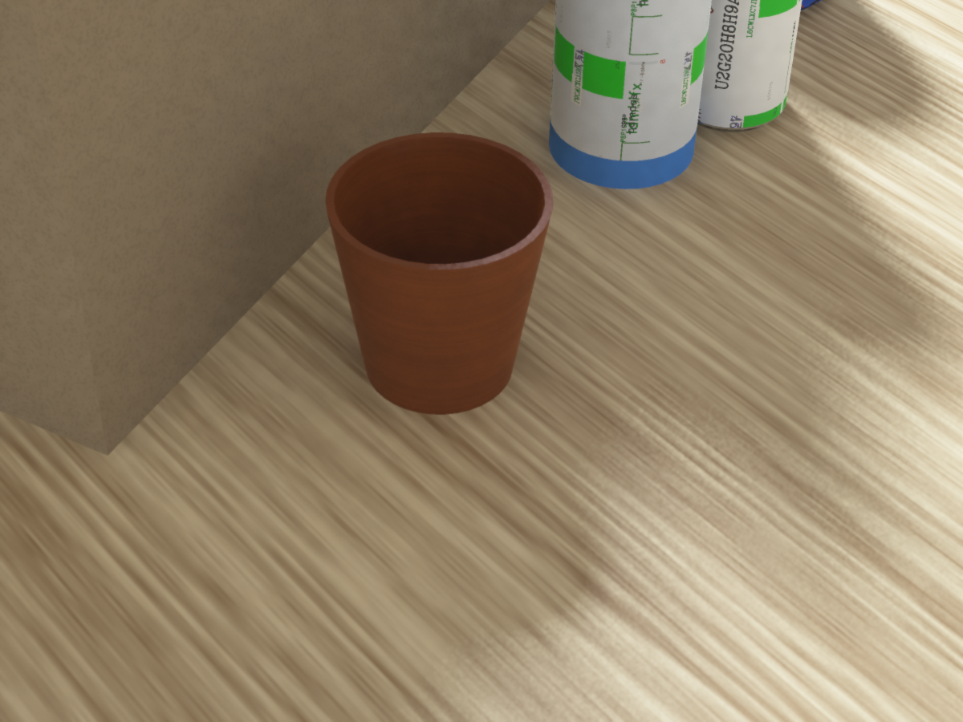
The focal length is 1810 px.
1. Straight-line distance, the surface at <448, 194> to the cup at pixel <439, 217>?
Somewhere around 1.1 cm.
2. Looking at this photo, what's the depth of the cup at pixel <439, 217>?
Roughly 68.9 cm from the viewpoint.
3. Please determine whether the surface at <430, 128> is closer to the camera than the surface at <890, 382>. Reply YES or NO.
NO
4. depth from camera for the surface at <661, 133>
Looks like 76.6 cm.
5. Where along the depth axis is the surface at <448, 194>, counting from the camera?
Maybe 68.4 cm.
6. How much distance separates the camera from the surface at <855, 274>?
Roughly 74.1 cm from the viewpoint.
